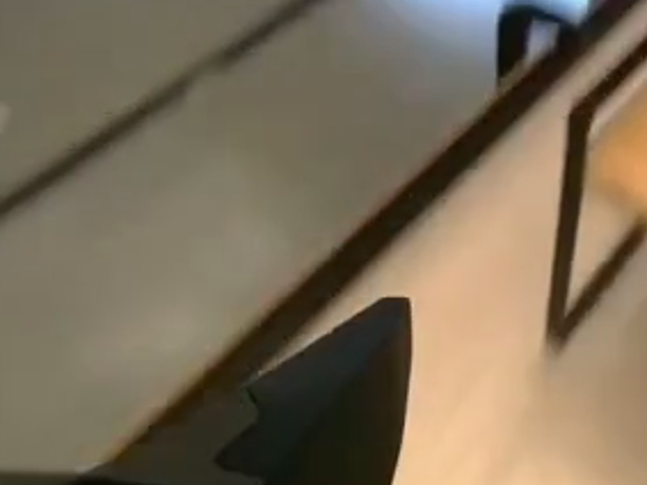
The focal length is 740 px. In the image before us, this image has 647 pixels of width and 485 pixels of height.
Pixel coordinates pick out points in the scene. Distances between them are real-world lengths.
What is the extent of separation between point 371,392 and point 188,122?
1.90 m

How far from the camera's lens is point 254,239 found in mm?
1664

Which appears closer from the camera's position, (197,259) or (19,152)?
(197,259)

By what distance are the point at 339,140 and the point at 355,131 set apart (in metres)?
0.05

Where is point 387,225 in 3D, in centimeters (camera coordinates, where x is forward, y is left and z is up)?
(48.3, -4.3, 1.1)

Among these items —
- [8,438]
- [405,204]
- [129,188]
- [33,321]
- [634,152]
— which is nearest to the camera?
[634,152]

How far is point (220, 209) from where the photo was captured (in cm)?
174.1

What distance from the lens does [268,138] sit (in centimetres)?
185.7

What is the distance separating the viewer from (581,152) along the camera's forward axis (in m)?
0.30

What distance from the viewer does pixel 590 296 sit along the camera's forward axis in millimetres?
432

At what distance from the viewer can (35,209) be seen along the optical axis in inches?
72.42

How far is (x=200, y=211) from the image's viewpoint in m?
1.75

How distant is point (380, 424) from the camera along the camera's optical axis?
0.09 metres

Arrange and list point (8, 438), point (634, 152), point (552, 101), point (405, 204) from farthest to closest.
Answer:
1. point (8, 438)
2. point (552, 101)
3. point (405, 204)
4. point (634, 152)

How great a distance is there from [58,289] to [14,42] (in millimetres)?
947

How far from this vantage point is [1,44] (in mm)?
2275

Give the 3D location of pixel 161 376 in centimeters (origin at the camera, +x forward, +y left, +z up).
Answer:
(149.5, 29.1, -24.8)

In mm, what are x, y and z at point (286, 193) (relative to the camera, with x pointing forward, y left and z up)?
(1736, 75, 113)

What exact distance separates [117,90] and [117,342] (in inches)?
31.10

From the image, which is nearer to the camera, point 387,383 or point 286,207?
point 387,383

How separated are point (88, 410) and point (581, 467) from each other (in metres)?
1.25

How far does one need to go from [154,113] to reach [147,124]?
4.1 centimetres

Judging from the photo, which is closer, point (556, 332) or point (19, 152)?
point (556, 332)
